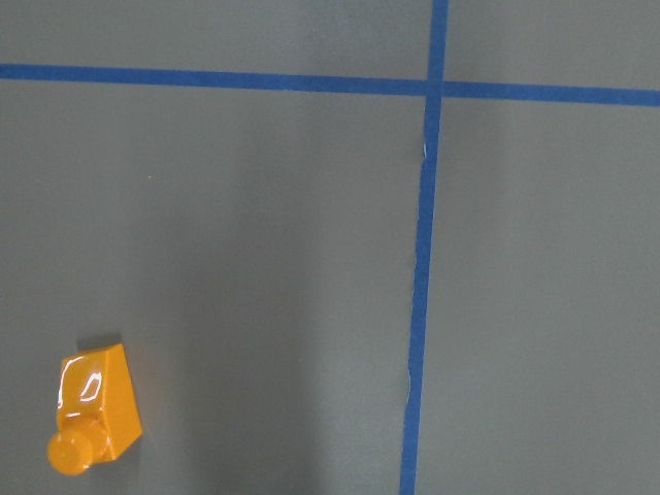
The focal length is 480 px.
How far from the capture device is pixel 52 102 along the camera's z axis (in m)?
0.313

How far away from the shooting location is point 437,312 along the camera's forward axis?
1.023ft

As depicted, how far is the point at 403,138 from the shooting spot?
1.006 ft

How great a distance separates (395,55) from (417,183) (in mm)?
82

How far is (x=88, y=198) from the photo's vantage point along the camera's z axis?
316 mm

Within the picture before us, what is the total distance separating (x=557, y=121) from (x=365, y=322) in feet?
0.583

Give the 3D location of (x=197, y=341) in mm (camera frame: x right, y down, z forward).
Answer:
(-89, 64, 318)

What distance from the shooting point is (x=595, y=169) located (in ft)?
0.996

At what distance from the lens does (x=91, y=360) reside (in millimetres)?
302

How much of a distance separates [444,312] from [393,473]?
0.114 metres

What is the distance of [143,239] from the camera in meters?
0.316

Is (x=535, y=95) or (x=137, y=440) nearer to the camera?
(x=535, y=95)

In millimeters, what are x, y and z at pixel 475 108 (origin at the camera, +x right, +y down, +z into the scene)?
(92, -88, 304)

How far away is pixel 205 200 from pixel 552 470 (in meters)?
0.290

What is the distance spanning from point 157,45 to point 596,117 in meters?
0.285

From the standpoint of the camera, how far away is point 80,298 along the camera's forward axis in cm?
32.0

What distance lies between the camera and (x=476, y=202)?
0.307 m

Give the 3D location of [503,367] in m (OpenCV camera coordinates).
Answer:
(0.113, 0.080, 0.312)

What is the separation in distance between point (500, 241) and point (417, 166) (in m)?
0.073
